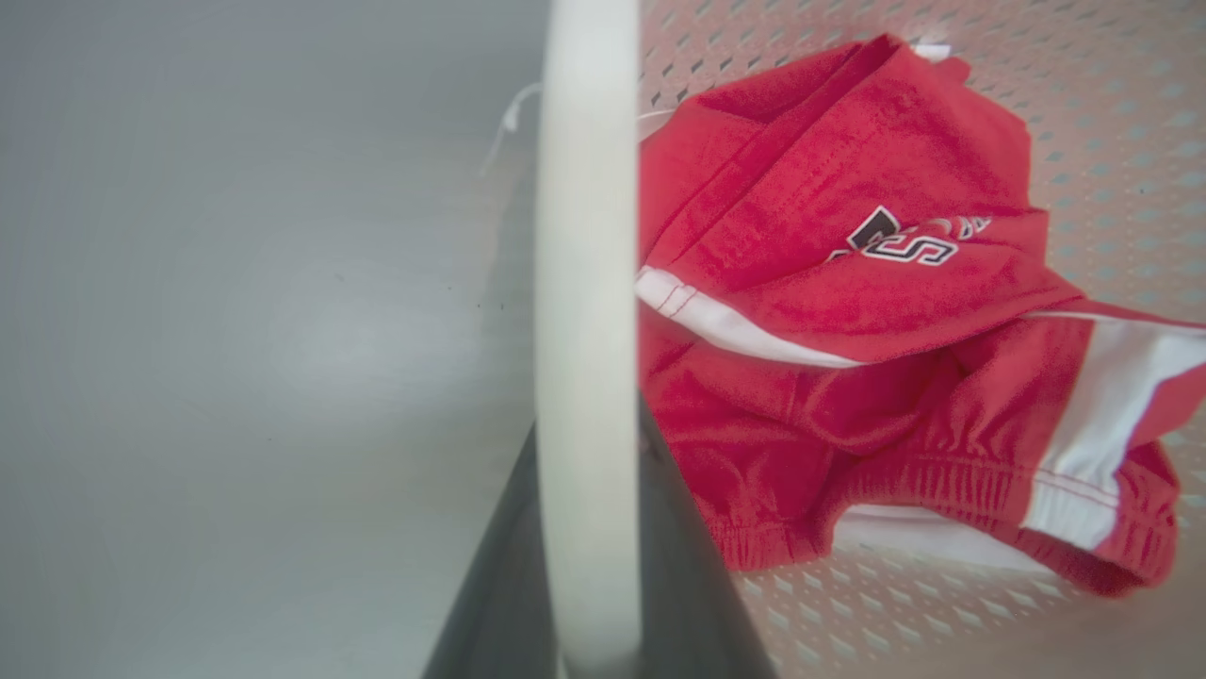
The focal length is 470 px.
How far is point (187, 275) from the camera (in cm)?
18.6
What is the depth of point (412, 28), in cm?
19.1
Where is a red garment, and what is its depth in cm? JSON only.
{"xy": [886, 369], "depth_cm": 16.2}
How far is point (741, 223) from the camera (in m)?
0.17
